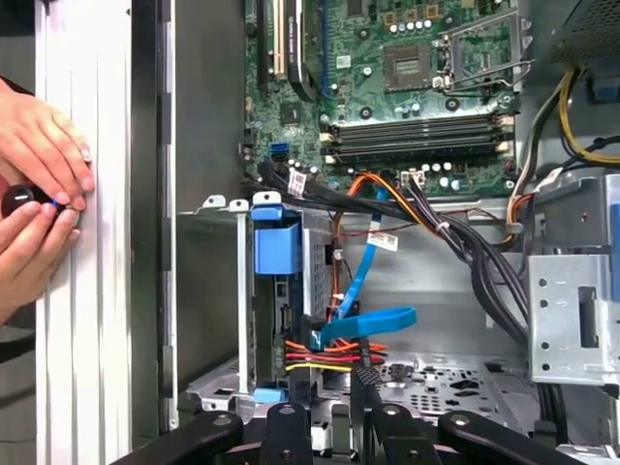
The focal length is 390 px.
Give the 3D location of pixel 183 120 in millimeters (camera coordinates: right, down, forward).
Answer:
(-84, -79, 257)

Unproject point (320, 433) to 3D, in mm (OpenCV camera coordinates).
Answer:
(6, 104, 204)

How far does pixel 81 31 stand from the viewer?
18.48 inches

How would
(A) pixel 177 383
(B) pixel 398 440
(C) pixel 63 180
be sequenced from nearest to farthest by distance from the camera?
1. (B) pixel 398 440
2. (A) pixel 177 383
3. (C) pixel 63 180

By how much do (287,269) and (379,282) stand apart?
0.543 ft

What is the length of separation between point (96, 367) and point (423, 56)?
0.485m

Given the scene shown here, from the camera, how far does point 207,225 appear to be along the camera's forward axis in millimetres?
307

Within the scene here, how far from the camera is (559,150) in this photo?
31.9 cm

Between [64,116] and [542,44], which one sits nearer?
[542,44]

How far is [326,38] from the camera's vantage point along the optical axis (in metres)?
0.364

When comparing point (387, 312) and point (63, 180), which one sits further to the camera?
point (63, 180)

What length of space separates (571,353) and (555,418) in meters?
0.043

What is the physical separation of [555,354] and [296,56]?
263 millimetres

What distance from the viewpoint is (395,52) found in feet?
1.140

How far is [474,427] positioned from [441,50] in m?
0.328

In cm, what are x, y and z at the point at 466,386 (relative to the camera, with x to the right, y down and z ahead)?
(12.2, 11.4, 29.5)

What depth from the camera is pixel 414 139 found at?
0.337 metres

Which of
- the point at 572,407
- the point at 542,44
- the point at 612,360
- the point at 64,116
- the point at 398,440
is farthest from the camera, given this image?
the point at 64,116

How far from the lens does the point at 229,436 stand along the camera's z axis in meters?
0.100

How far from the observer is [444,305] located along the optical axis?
349 mm

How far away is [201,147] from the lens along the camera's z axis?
0.286 m

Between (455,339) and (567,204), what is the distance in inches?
6.55
